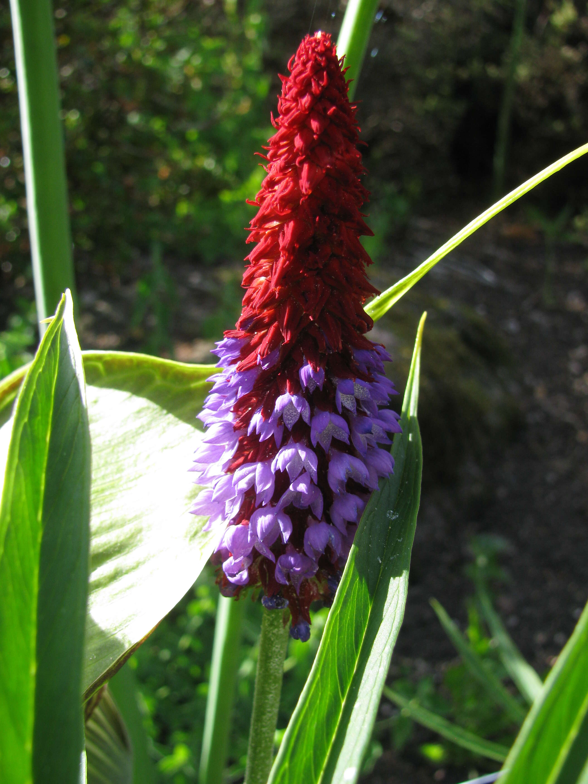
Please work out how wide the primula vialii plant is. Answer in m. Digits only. 0.030
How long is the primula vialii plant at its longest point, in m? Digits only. 0.108
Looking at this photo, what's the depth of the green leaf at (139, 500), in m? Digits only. 0.192
